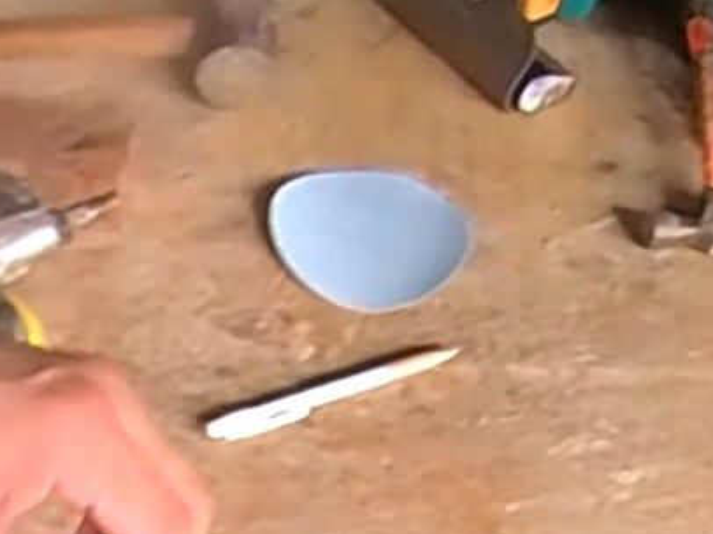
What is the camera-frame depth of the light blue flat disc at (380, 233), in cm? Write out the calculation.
Opposite edges: (269, 240), (470, 240)
Physical size across the line of sight: about 11.8 cm
Apparent size = 470 - 269 = 201 px
Focal length: about 1230 px
Depth = focal length * physical size / apparent size = 1230 * 11.8 / 201 = 72.2 cm
